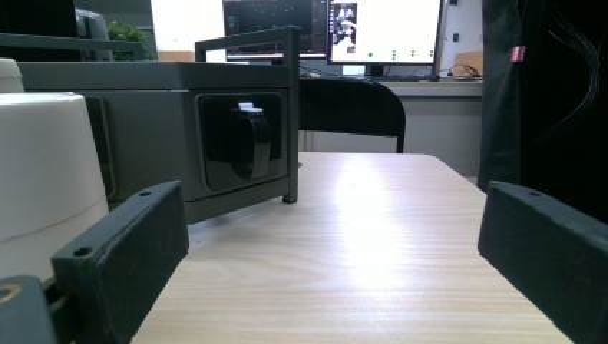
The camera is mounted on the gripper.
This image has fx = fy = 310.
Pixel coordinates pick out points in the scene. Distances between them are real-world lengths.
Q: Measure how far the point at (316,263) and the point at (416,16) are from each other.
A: roughly 1.84 metres
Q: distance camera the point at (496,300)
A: roughly 0.16 metres
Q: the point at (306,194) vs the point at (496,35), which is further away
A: the point at (496,35)
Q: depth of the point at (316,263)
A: roughly 0.19 metres
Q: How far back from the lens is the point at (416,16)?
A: roughly 1.68 metres
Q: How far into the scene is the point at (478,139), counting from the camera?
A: roughly 1.58 metres
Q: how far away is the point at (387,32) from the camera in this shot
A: roughly 1.73 metres
